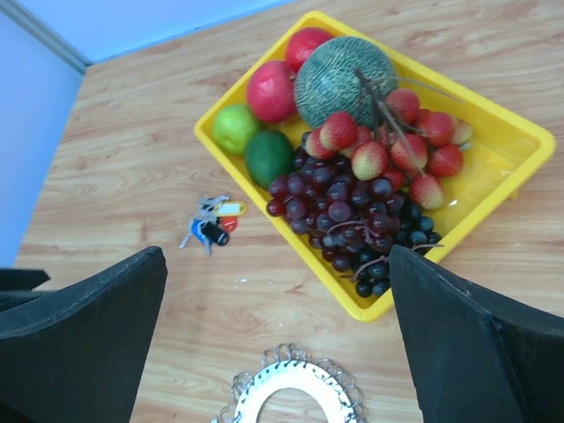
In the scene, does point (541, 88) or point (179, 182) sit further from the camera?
point (179, 182)

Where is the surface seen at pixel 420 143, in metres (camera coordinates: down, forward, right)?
(-0.069, 0.380, 0.139)

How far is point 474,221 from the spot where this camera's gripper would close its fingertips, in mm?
263

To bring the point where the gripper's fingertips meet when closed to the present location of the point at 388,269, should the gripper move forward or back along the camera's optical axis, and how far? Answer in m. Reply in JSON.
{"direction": "forward", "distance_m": 0.217}

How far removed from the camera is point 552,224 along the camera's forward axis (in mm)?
368

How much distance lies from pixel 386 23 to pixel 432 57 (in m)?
0.102

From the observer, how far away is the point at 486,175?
406 millimetres

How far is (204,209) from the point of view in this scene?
21.97 inches

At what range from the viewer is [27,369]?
68mm

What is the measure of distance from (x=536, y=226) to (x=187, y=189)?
0.460 metres

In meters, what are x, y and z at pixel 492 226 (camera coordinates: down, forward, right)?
(0.016, 0.390, 0.216)

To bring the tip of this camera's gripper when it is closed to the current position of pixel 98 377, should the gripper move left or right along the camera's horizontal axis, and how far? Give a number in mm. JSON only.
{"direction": "left", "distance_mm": 39}

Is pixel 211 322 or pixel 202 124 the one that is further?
pixel 202 124

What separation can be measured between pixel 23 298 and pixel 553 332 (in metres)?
0.385

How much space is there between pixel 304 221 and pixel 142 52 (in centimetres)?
63.0

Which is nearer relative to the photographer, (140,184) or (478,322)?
(478,322)

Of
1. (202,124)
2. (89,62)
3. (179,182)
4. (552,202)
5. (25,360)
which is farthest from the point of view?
(89,62)

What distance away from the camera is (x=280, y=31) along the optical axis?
0.644 metres

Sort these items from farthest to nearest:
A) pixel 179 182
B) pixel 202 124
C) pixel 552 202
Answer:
pixel 179 182 → pixel 202 124 → pixel 552 202

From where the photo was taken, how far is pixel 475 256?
38.7 cm

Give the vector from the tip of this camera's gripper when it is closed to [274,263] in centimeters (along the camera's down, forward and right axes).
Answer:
(4.8, 33.1, -0.2)

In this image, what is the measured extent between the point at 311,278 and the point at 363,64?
24.6 cm

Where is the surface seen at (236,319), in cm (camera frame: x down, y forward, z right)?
(13.5, 47.2, -5.7)

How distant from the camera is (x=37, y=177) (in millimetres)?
812

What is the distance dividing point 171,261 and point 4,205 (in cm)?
45.4

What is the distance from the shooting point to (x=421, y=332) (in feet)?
0.376

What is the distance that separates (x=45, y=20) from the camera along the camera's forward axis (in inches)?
31.57
